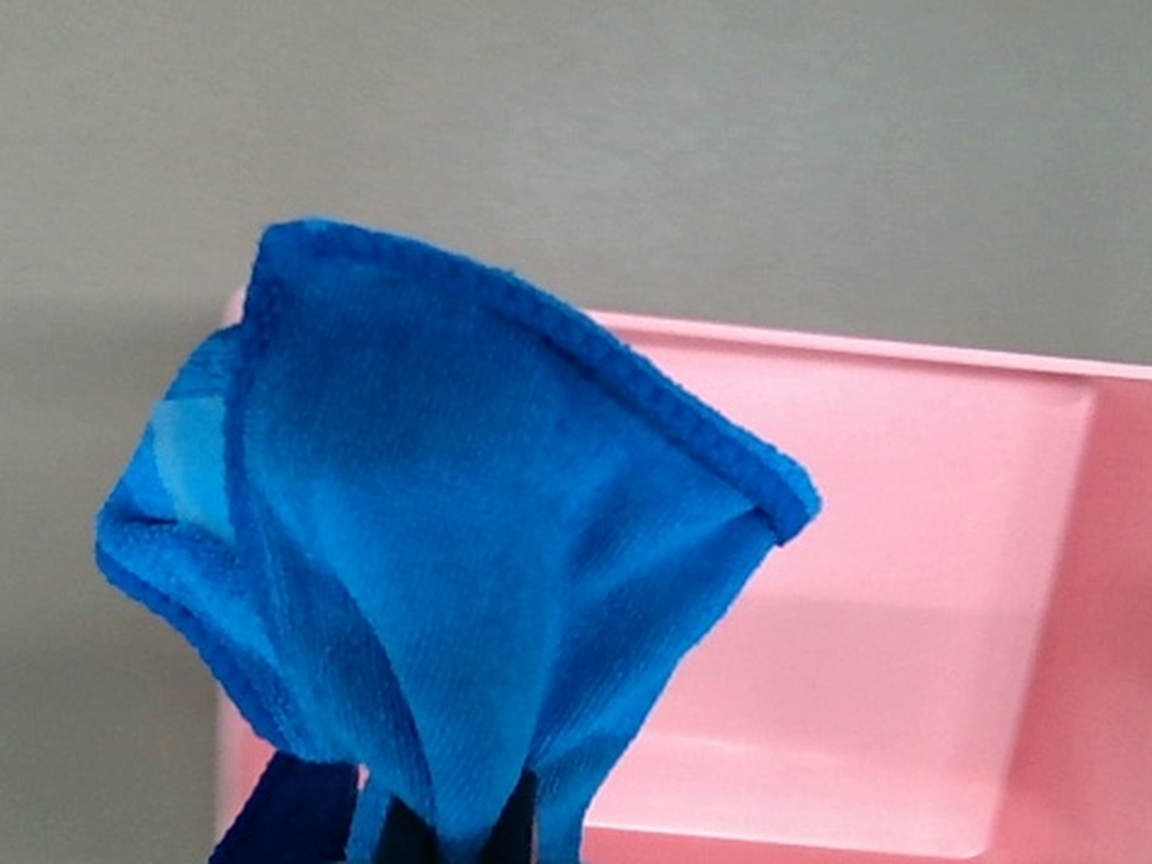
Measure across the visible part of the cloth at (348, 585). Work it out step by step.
Physical size ≈ 9.3 cm
Edges: (136, 450), (617, 756)
Size in pixels = √((617 − 136)² + (756 − 450)²) = 570 px
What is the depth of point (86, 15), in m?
0.340
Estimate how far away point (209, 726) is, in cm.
40.6
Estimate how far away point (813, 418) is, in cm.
36.7
